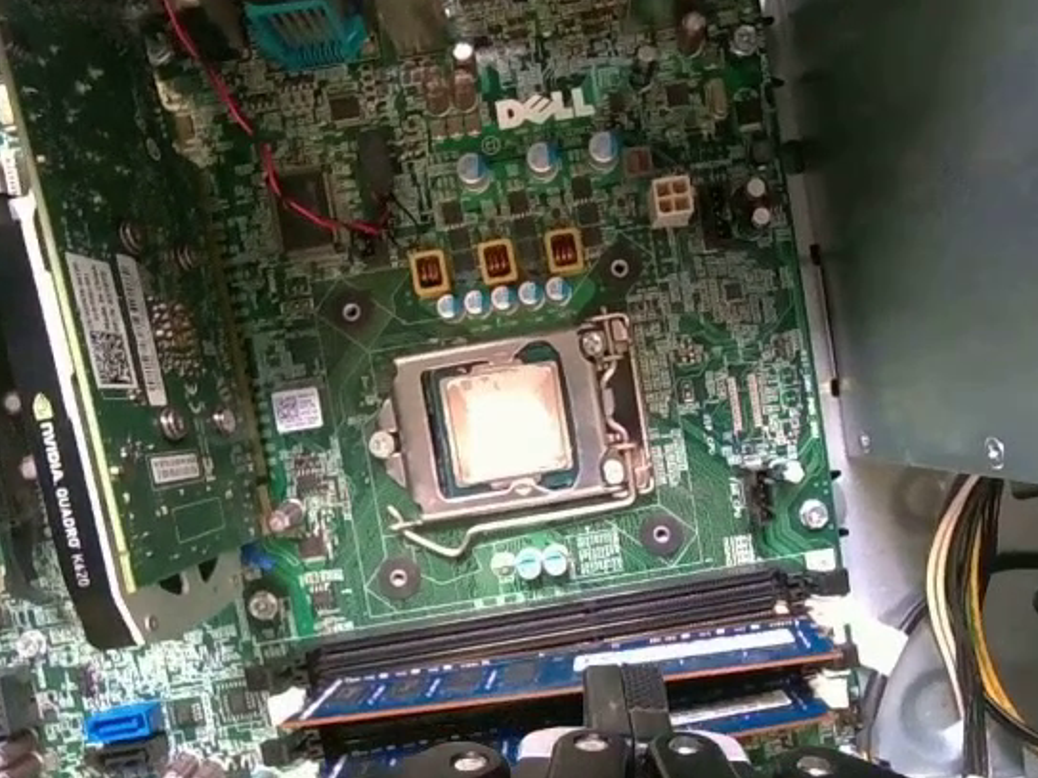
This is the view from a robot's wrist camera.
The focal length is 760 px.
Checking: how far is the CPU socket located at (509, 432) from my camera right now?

Looks like 0.206 metres.

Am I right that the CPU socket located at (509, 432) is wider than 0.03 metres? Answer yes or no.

yes

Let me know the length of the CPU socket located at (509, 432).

I make the CPU socket located at (509, 432) about 0.073 metres.

